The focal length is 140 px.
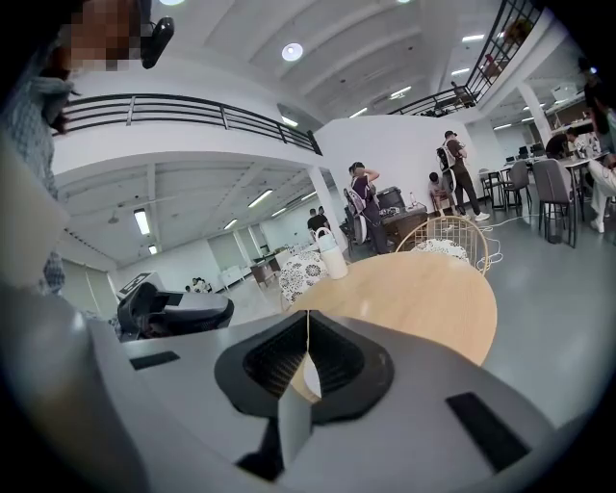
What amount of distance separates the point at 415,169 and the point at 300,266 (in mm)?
3433

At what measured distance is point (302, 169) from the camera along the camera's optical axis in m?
3.93

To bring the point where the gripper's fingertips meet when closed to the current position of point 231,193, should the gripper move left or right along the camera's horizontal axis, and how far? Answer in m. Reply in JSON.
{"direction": "left", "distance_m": 1.885}

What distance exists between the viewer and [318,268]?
0.97 meters

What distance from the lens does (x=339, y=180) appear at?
3919mm

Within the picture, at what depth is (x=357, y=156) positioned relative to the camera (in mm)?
3356

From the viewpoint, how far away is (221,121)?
74.51 inches

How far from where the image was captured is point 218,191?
9.931 feet

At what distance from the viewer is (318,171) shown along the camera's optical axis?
3.57 m

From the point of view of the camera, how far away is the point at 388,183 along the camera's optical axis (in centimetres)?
307.5

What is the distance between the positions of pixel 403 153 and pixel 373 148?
0.73 metres

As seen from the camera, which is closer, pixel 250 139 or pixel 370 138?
pixel 250 139

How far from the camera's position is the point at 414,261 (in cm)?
42.8

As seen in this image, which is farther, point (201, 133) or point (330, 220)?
point (330, 220)

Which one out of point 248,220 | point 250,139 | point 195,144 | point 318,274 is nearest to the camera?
point 318,274

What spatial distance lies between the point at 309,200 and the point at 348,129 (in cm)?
271.8

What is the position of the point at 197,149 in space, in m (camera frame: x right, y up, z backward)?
(-1.374, 1.150, -1.385)

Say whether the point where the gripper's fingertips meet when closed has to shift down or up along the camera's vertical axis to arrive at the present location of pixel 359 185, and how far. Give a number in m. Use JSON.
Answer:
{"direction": "up", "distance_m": 0.852}

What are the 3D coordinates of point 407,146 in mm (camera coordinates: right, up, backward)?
(2258, 2146, -2570)

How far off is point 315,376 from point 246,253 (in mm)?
5430

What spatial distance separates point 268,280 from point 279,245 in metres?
1.55

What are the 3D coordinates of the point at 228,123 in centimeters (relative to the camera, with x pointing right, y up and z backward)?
(-139.3, 207.8, -196.1)

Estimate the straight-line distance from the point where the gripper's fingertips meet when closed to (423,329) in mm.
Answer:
263

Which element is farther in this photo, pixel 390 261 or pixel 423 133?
pixel 423 133

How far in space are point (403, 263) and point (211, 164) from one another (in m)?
2.98

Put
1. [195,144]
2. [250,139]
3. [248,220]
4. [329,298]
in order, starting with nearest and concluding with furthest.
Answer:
[329,298]
[195,144]
[250,139]
[248,220]

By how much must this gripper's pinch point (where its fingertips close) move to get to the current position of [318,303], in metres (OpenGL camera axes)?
(0.041, -0.149, -0.345)
